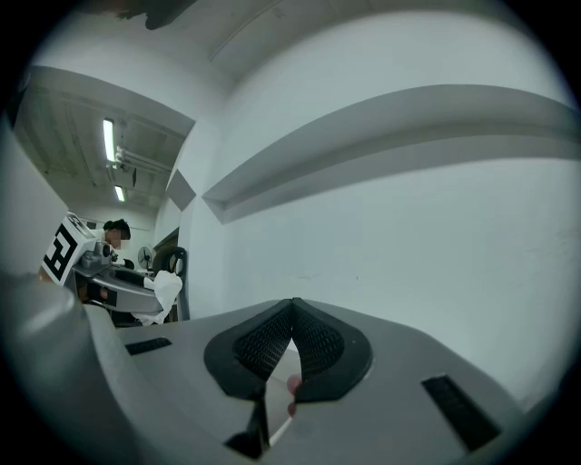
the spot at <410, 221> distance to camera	30 centimeters
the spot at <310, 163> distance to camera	51 centimeters
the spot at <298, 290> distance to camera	46 centimeters
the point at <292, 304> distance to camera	10 centimeters
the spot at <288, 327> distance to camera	10 centimeters
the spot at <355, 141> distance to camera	40 centimeters
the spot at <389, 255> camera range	32 centimeters
